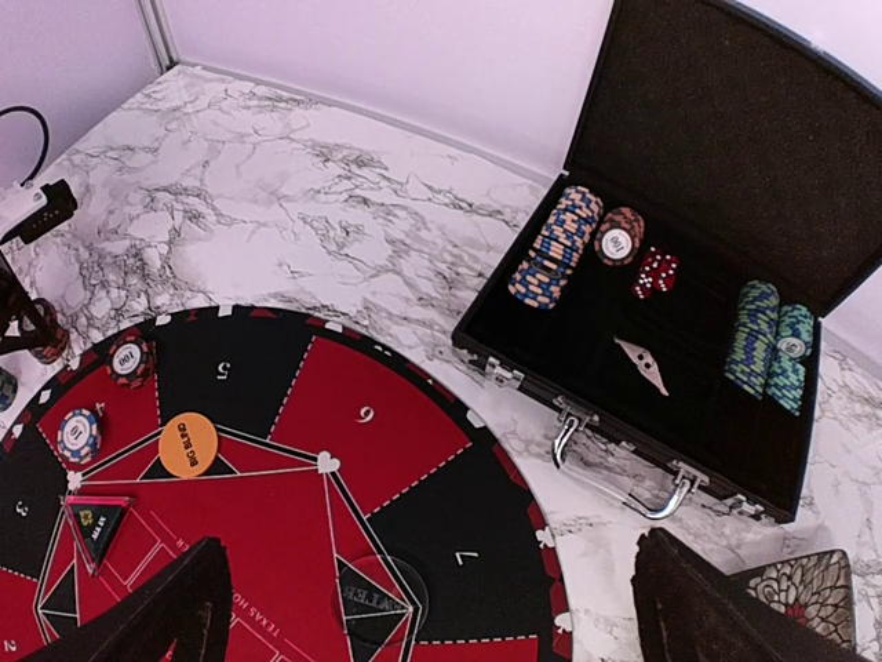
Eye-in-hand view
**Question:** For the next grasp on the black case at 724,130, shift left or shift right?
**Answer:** I'd say right.

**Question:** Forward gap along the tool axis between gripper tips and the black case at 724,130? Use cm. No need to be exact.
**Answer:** Estimated 28 cm.

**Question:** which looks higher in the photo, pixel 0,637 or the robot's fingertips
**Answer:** In the photo, the robot's fingertips appear higher than pixel 0,637.

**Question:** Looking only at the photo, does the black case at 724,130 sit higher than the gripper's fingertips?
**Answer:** Yes.

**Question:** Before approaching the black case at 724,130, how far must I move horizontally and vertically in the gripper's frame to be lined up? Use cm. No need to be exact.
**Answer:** Move the gripper 23 cm to the right and 9 cm up.

